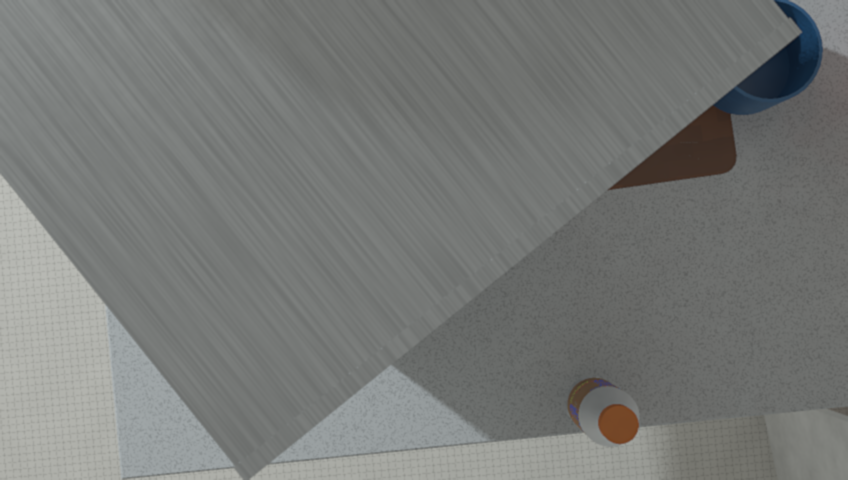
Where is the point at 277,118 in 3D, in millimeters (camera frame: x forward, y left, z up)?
(352, 47, 39)

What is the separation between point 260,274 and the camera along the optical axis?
0.351 meters

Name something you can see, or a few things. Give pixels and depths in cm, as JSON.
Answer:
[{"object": "bottle", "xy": [602, 411], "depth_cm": 87.4}]

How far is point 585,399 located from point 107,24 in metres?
0.639

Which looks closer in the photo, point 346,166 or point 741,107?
point 346,166

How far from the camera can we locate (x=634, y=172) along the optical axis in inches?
39.69

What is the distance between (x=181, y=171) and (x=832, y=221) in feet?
2.613

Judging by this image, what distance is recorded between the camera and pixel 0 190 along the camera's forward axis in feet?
6.256

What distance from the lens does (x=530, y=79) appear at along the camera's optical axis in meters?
0.353

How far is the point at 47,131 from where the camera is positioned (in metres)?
0.352

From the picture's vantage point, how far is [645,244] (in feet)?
3.306

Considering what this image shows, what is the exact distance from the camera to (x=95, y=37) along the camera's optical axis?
353mm

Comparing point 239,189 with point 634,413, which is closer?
point 239,189

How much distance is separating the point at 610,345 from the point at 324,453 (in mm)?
278

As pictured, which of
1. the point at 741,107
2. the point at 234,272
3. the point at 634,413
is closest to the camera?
the point at 234,272

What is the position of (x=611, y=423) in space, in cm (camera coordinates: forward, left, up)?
(86.3, -14.7, -14.3)

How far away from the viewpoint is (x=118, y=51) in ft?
1.157

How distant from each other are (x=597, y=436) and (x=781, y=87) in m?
0.369
